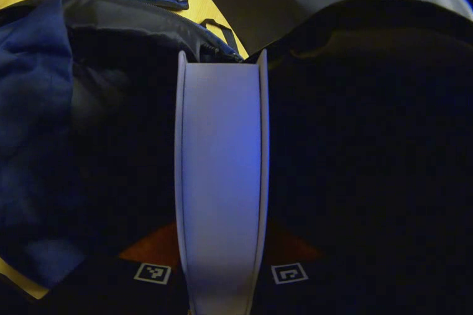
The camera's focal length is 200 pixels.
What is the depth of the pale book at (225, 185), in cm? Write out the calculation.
Real size ≈ 4.0 cm
Endpoints: (176, 185), (266, 185)
Size in the image = 266 - 176 = 90 px
Distance from the camera = focal length × real size / size in the image = 200 × 4.0 / 90 = 8.9 cm
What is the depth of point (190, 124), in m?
0.085
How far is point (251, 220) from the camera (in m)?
0.081
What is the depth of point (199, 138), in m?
0.085
